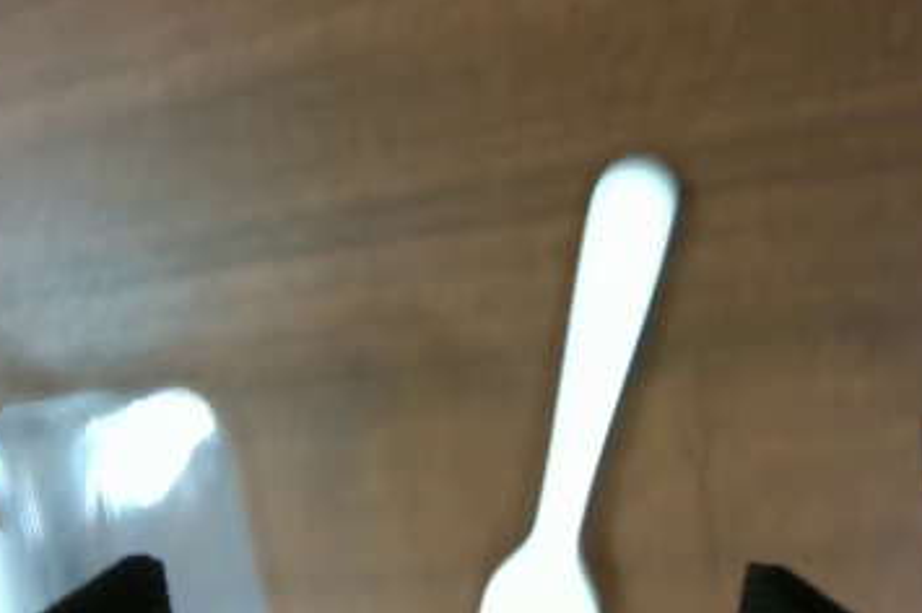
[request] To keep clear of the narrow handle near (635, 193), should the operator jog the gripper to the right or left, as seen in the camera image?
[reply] left
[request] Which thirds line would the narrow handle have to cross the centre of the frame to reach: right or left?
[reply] left
